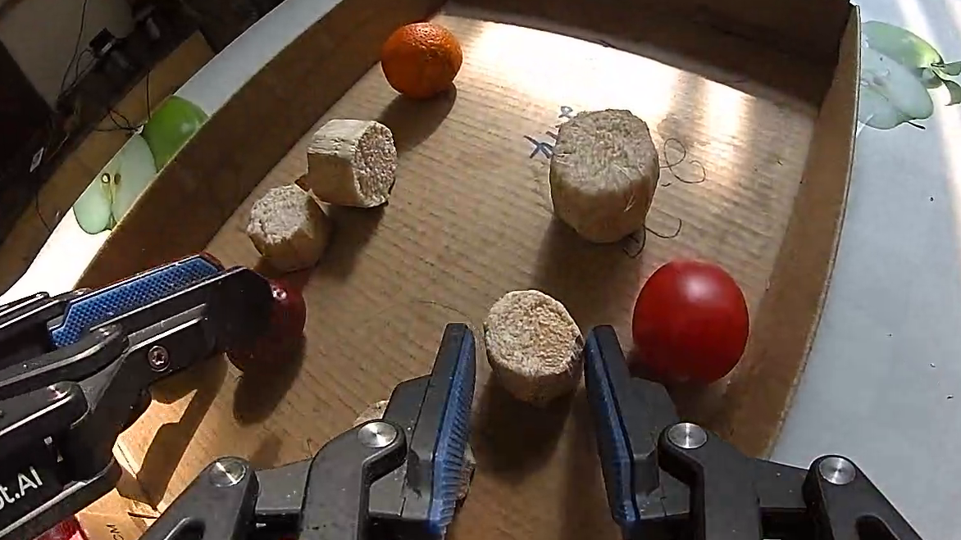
Give me the width of the orange seen at 420,57, please. -> ~3.1 cm
Which is farther out, the orange seen at 420,57 or the red tomato seen at 689,313? -> the orange
How far does the shallow cardboard tray lie from the point of view of this shot? -> ~18.8 cm
What's the length of the vector from the orange seen at 420,57 to the shallow cardboard tray seen at 739,65? -> ~12.7 cm
